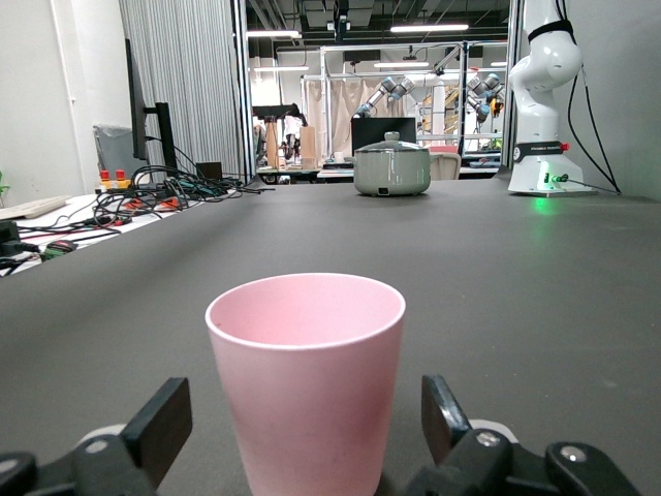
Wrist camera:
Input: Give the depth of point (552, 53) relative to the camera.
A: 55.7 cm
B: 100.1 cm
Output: B
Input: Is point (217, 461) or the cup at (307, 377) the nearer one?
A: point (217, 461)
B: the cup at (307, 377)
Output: B
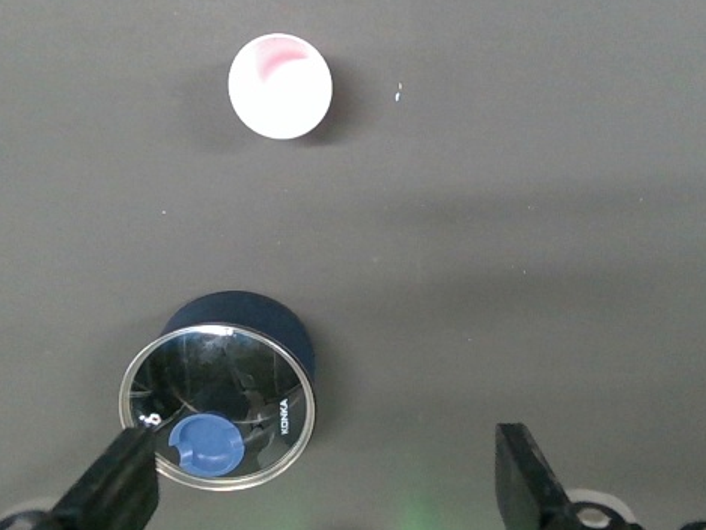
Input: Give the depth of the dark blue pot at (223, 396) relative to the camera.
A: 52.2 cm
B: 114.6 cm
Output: A
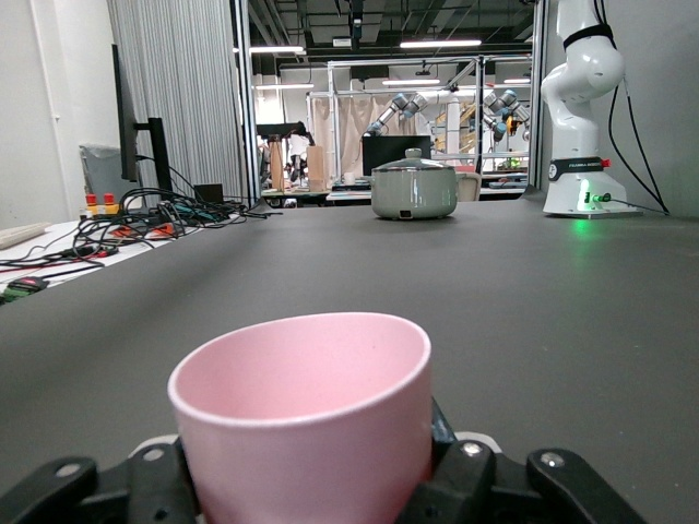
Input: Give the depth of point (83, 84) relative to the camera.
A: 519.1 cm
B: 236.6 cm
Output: B
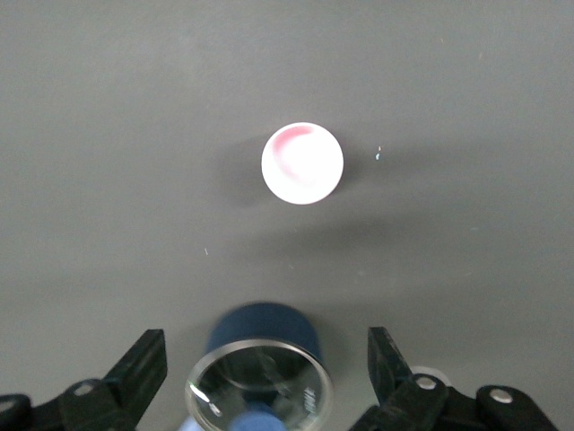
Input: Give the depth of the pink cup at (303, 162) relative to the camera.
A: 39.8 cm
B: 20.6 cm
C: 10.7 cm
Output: A
